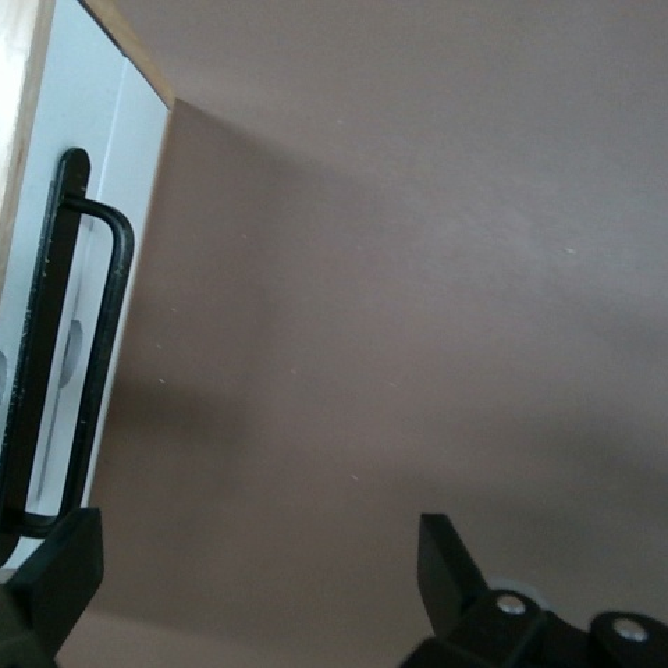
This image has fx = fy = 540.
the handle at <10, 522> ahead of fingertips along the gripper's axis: 7.9 cm.
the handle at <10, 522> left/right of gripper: Left.
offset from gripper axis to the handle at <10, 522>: 12.0 cm to the left, then 2.9 cm down.
